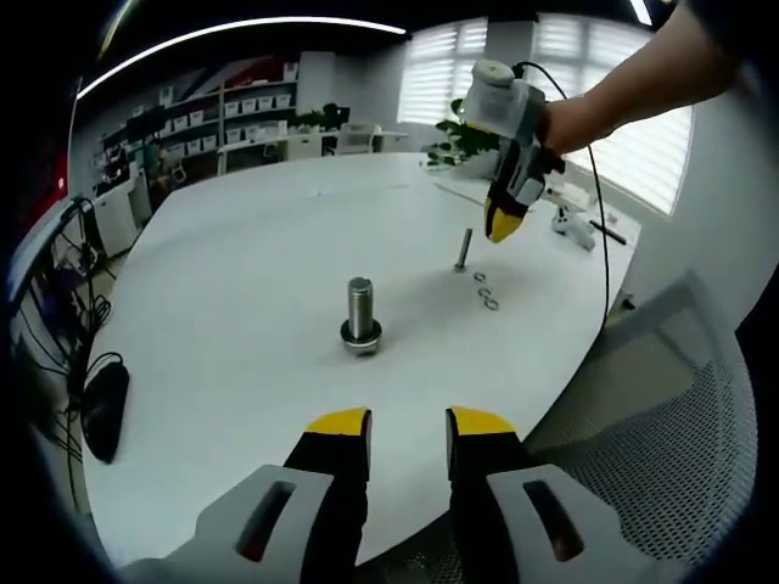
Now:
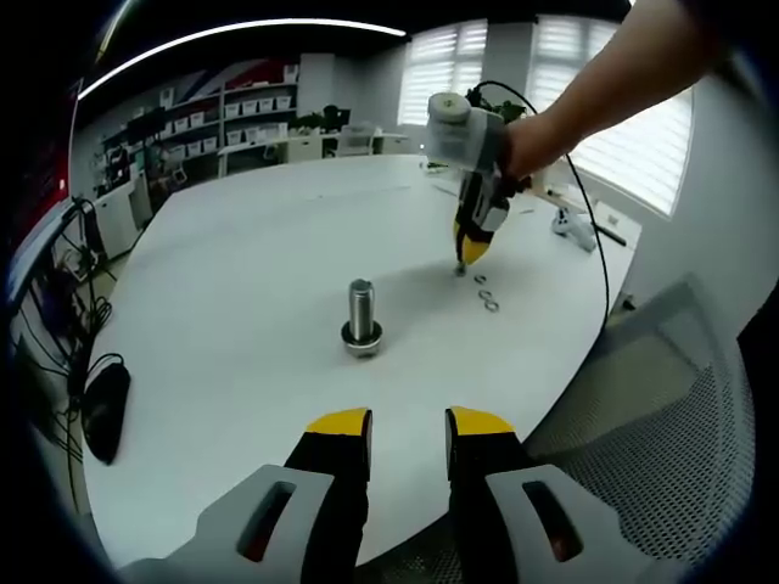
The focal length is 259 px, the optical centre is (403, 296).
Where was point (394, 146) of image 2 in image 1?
[394, 144]
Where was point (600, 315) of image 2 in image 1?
[600, 313]
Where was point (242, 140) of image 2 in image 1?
[242, 138]
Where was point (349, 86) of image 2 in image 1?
[349, 85]
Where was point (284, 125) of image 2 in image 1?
[283, 123]
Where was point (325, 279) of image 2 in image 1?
[324, 277]
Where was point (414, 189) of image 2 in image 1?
[414, 187]
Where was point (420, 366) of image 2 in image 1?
[420, 365]
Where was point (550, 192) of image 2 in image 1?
[550, 191]
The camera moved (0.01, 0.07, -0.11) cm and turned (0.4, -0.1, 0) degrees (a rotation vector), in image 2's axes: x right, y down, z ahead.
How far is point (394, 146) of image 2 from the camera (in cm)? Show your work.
Same point in image 1: (394, 144)
Lens distortion: too large to triangulate
Estimated depth ≈ 286.0 cm
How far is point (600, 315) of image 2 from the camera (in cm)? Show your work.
Same point in image 1: (600, 313)
Lens distortion: too large to triangulate
Estimated depth ≈ 30.5 cm
